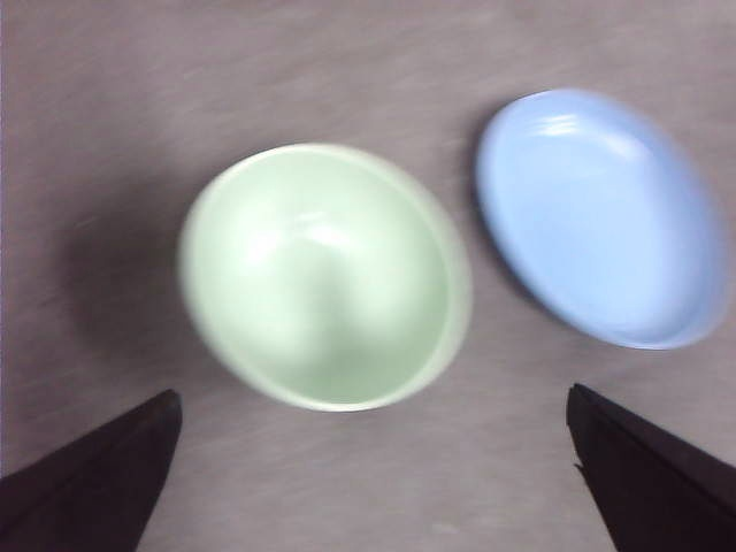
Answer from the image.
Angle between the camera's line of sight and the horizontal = 62°
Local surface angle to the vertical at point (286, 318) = 69°
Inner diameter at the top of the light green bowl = 13.1 centimetres
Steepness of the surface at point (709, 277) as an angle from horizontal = 37°
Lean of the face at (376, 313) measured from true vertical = 59°
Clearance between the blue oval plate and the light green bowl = 5.2 centimetres
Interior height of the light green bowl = 5.1 centimetres
